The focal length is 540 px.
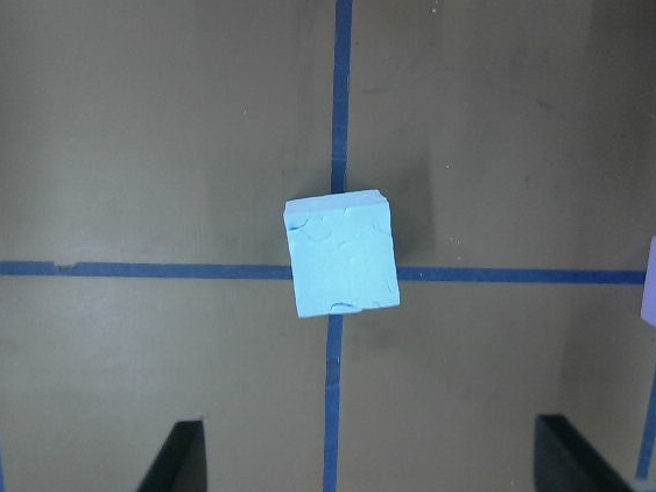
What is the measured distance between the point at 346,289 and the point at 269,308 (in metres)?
0.082

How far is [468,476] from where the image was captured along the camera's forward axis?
406 mm

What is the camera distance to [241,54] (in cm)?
32.9

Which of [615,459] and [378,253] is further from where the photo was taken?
[615,459]

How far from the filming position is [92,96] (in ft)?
1.092

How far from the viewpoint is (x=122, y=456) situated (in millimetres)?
394

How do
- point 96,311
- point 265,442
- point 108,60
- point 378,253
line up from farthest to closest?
point 265,442
point 96,311
point 108,60
point 378,253

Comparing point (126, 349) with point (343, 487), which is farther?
point (343, 487)

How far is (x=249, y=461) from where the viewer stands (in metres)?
0.398

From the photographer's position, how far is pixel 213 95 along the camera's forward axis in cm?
33.4

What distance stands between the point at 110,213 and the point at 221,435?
6.88 inches

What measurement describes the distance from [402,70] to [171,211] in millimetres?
172

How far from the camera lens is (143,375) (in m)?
0.379

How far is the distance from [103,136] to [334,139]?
14.6cm

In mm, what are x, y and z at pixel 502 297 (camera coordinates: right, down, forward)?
(120, 35, 372)

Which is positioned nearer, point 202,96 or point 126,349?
point 202,96

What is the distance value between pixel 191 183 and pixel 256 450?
0.648ft

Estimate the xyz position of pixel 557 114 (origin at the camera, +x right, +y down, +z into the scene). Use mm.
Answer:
(146, -83, 343)

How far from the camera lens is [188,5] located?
321 mm

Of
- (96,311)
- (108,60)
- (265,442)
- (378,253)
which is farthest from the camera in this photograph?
(265,442)

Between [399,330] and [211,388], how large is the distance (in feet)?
0.452

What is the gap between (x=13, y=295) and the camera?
363mm

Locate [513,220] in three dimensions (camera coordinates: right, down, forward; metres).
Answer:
(0.123, -0.017, 0.359)
